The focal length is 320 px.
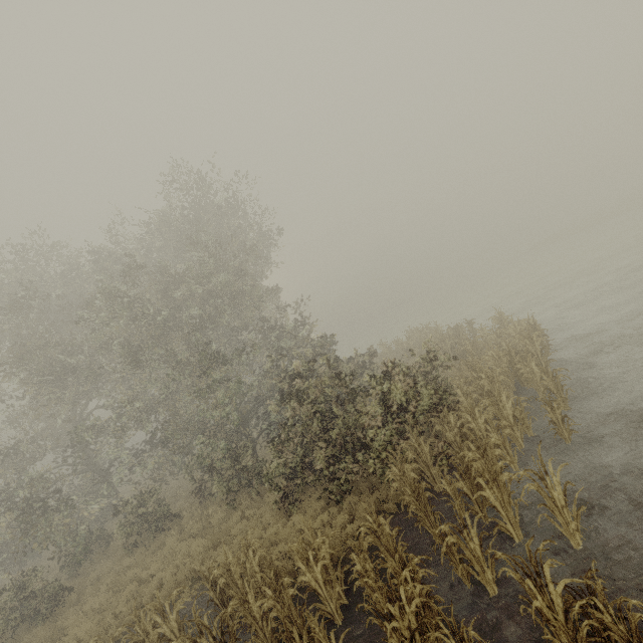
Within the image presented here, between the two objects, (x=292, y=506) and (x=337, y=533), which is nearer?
(x=337, y=533)

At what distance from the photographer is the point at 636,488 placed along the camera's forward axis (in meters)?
6.48

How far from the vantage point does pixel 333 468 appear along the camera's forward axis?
991 centimetres

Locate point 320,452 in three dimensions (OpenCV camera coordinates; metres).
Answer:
(-0.02, 4.12, 10.09)

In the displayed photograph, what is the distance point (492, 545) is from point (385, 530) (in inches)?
89.4

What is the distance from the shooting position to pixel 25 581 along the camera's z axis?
492 inches

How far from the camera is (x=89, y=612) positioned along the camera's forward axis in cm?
1129

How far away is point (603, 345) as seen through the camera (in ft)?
41.5

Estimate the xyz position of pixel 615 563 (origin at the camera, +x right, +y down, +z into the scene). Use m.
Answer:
(4.95, 4.07, 5.42)

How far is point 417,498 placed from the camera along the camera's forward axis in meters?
7.55

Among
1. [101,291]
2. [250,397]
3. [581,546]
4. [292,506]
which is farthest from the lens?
[250,397]

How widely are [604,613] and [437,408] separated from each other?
626 centimetres

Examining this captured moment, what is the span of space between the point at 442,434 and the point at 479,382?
6.96ft

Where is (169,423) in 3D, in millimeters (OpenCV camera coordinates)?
(-7827, 5244, 16531)

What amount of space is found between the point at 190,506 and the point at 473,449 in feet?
46.6

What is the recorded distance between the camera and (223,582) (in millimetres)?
8312

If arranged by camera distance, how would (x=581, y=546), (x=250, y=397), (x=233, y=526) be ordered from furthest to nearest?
(x=250, y=397)
(x=233, y=526)
(x=581, y=546)

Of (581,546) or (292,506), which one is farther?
(292,506)

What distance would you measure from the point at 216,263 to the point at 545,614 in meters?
14.7

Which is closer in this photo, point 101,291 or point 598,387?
point 598,387

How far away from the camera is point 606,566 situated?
5.44m

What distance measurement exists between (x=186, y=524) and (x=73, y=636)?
14.2ft
